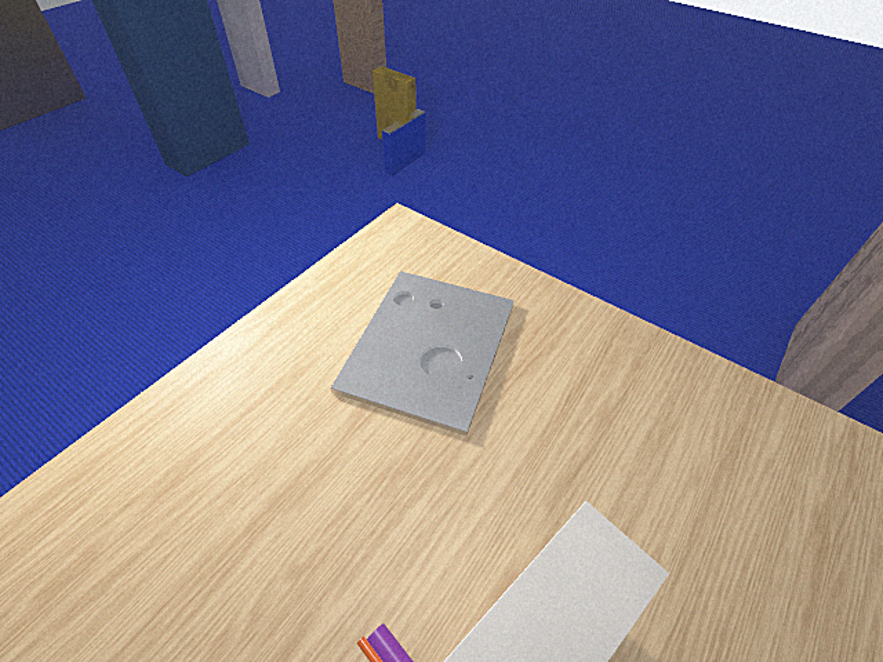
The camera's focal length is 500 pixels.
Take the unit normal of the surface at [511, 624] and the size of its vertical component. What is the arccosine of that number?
0°
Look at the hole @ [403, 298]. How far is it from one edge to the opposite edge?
24 mm
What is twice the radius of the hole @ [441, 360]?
46 mm
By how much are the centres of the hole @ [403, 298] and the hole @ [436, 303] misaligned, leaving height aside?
40 mm
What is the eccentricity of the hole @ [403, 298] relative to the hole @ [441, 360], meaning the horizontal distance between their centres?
101 mm
